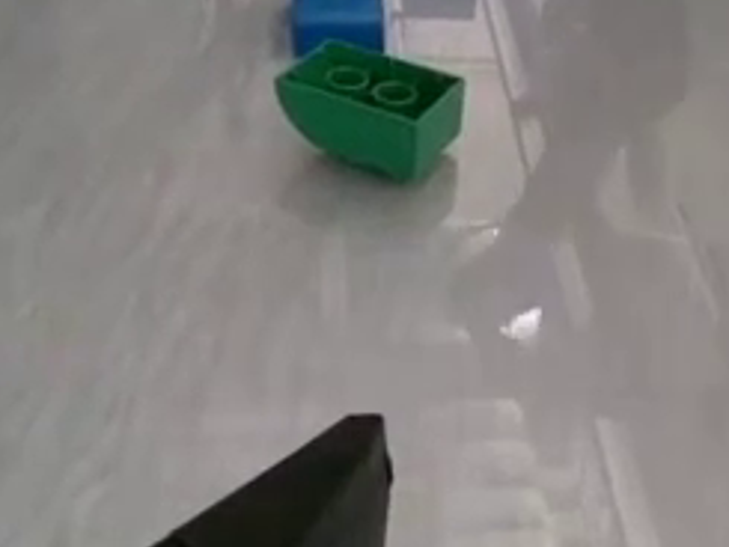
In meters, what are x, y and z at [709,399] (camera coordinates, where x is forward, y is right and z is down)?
(0.224, 0.083, 0.030)

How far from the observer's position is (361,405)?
222 mm

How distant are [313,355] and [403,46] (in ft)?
0.548

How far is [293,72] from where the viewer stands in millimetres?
289

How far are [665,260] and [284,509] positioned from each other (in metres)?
0.210

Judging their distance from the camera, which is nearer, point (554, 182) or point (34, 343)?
point (34, 343)

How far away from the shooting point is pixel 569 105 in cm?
33.3

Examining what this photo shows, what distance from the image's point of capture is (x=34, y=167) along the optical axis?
294 millimetres

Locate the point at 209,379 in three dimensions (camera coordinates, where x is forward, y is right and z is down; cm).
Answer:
(22.8, -3.5, 2.4)

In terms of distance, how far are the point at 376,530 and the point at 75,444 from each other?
0.135m

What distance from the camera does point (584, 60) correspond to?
0.360m

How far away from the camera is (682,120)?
327mm

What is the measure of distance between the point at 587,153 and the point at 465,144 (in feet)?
0.130

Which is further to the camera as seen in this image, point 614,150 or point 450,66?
point 450,66

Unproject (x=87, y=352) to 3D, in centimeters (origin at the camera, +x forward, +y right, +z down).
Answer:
(23.5, -6.3, 1.8)

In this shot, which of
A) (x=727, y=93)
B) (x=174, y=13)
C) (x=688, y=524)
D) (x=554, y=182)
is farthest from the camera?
(x=174, y=13)

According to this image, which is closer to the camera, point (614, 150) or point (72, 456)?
point (72, 456)

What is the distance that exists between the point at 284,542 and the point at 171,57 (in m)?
0.298

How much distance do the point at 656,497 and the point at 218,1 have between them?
267mm

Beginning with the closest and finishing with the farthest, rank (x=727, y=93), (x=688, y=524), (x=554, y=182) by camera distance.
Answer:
(x=688, y=524) < (x=554, y=182) < (x=727, y=93)

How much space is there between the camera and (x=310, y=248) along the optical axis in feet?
0.875

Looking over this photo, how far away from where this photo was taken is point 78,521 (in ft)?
0.647

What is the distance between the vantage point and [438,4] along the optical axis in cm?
39.2
